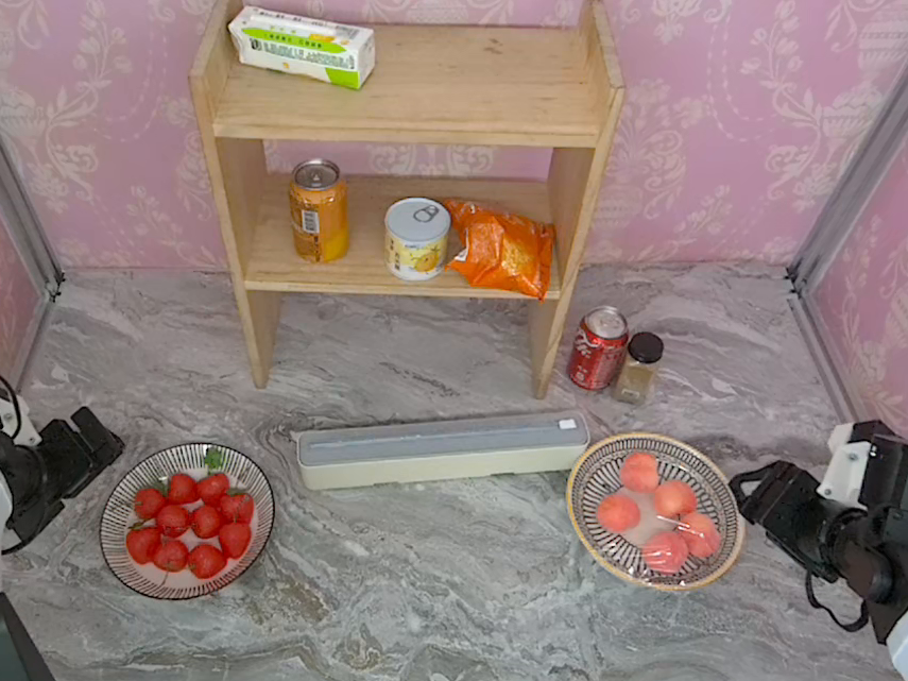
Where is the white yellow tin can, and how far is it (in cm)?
(416, 230), 90.2 cm
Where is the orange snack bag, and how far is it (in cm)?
(499, 250), 89.1 cm
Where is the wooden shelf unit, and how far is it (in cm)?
(412, 160), 110.5 cm
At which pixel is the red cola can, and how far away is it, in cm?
(597, 353), 102.1 cm
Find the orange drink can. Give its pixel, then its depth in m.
(318, 198), 0.862 m
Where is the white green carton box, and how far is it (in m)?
(340, 53), 0.773 m
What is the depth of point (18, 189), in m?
1.129
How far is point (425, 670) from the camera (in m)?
0.853
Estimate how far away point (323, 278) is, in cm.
93.0
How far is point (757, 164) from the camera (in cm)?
111.5
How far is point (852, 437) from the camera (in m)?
0.752
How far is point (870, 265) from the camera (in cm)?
111.6
